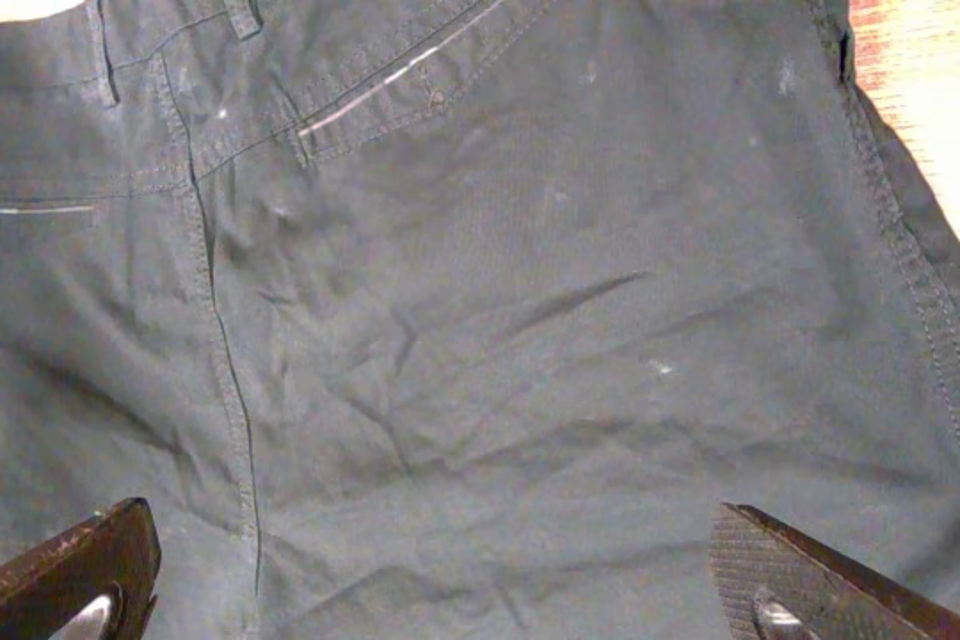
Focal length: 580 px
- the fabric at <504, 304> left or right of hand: right
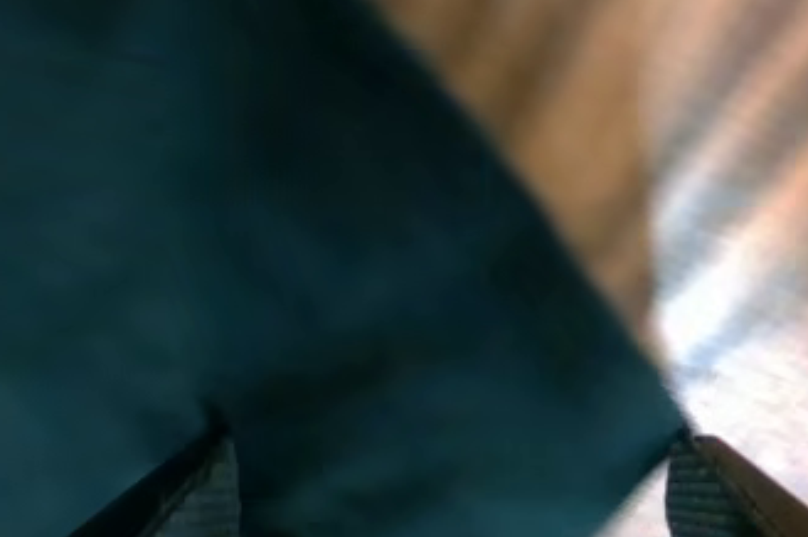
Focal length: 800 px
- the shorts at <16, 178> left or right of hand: left
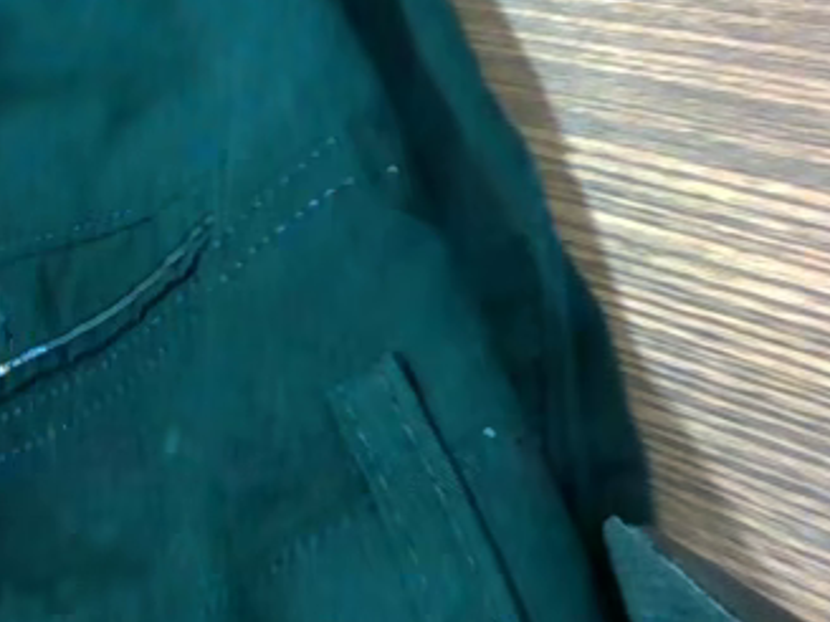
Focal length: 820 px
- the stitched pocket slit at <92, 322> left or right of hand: left
